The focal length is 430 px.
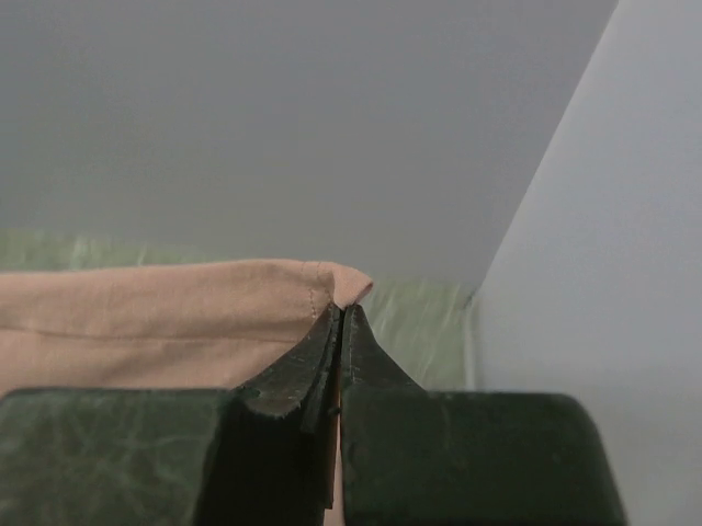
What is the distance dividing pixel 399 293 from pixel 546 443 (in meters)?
0.762

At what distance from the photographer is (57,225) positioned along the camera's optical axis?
0.751 meters

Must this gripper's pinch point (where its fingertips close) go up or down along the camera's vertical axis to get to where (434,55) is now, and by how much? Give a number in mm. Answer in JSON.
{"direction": "up", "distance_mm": 249}

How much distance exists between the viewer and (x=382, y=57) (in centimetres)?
48.9

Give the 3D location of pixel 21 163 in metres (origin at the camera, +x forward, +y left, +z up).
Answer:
(0.655, 0.519, 0.149)

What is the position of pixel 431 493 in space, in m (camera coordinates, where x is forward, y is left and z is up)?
(0.029, -0.005, -0.016)

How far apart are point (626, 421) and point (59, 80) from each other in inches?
28.44

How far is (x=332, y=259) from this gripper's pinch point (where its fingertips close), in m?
0.598

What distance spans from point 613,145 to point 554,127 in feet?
0.461

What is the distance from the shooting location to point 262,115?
1.824 ft

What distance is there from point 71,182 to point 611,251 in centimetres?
74.8

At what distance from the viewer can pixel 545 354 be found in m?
0.479

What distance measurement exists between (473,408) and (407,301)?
2.464 ft

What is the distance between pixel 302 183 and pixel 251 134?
0.326 ft

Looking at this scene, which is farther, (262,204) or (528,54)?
(262,204)

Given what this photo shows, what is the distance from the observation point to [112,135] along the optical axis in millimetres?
600

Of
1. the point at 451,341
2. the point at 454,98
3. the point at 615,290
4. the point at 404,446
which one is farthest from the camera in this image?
the point at 451,341

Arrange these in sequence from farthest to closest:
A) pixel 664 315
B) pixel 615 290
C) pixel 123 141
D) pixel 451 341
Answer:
1. pixel 451 341
2. pixel 123 141
3. pixel 615 290
4. pixel 664 315

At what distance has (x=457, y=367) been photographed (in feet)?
2.294

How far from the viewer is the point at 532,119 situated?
52.3 cm

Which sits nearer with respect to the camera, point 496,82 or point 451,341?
point 496,82

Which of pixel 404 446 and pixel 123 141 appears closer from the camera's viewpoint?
pixel 404 446

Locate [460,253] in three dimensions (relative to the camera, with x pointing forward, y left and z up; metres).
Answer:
(0.706, -0.164, 0.012)

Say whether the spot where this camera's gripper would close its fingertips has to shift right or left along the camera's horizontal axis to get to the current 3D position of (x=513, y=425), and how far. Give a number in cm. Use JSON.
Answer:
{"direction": "right", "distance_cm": 1.7}

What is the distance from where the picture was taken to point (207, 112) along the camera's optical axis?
0.561 m

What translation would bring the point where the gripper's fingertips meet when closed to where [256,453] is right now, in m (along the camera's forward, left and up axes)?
(-0.107, 0.005, 0.000)

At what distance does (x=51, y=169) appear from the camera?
657mm
